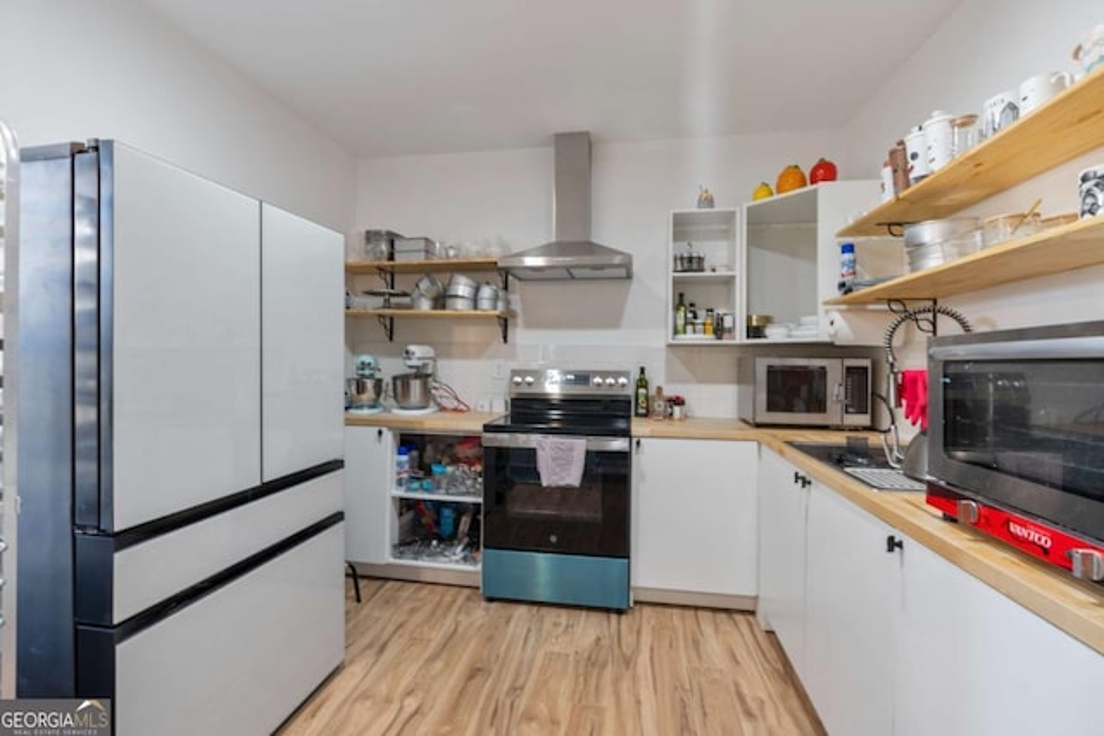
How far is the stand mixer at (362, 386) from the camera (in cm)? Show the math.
Edge pixels: (364, 354), (364, 411)
Actual size ~ 33.5 cm
Apparent size = 411 - 354 = 57 px
Focal length ~ 480 px
Depth = focal length * actual size / apparent size = 480 * 33.5 / 57 = 282.1 cm
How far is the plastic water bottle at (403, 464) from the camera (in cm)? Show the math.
Edge pixels: (403, 444), (402, 489)
Actual size ~ 23.9 cm
Apparent size = sqrt((403 - 402)**2 + (489 - 444)**2) = 45 px
Depth = focal length * actual size / apparent size = 480 * 23.9 / 45 = 254.9 cm
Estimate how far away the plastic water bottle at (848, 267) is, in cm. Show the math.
Edge pixels: (848, 241), (847, 293)
Actual size ~ 20.6 cm
Apparent size = sqrt((848 - 847)**2 + (293 - 241)**2) = 52 px
Depth = focal length * actual size / apparent size = 480 * 20.6 / 52 = 190.2 cm
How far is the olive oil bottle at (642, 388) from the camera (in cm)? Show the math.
Edge pixels: (642, 365), (641, 417)
Actual size ~ 29.1 cm
Apparent size = sqrt((642 - 641)**2 + (417 - 365)**2) = 52 px
Depth = focal length * actual size / apparent size = 480 * 29.1 / 52 = 268.6 cm
